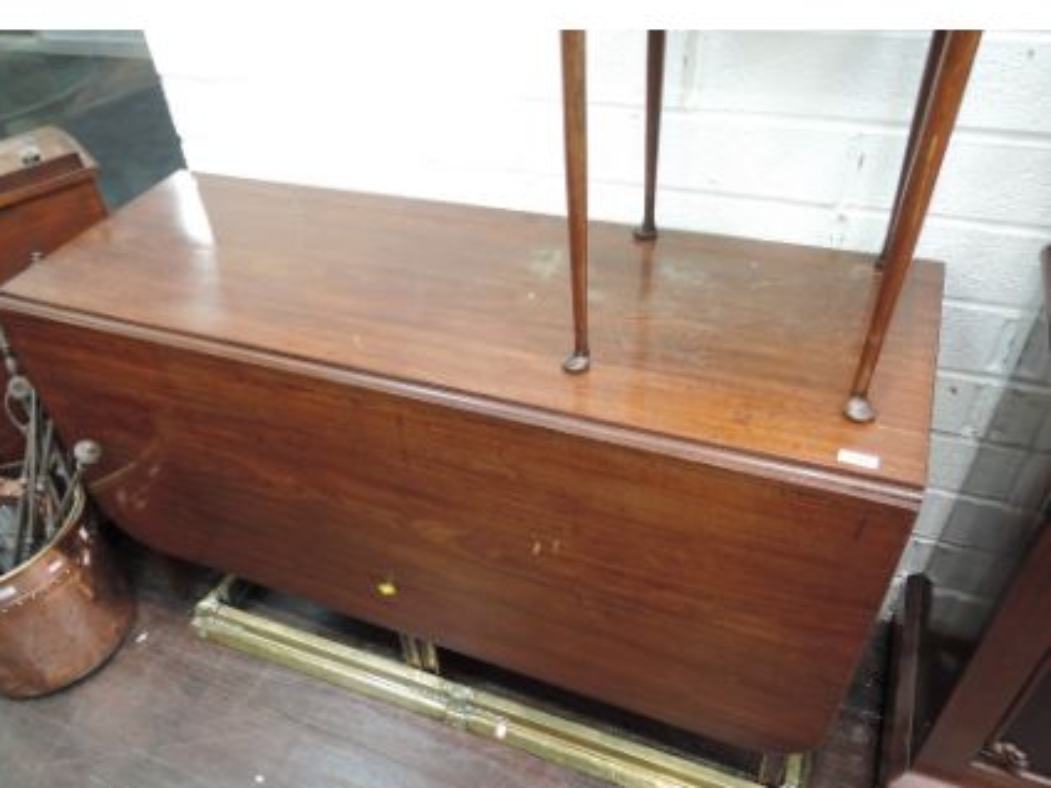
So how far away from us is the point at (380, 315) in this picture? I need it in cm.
Roughly 170.4 cm.

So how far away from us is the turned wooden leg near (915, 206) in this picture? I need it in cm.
Roughly 124.9 cm.

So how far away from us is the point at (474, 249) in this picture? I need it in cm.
Roughly 184.8 cm.

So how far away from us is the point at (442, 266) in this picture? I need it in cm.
Roughly 180.8 cm.

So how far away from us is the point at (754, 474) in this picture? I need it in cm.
Roughly 140.0 cm.

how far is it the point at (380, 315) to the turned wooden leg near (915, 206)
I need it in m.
approx 0.776 m

